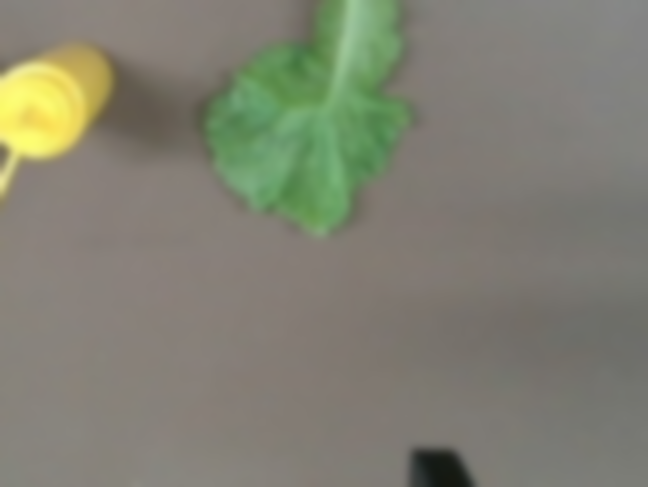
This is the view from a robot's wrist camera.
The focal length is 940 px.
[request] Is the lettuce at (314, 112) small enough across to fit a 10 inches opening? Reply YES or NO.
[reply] YES
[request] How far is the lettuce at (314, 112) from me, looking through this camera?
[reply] 22.6 inches
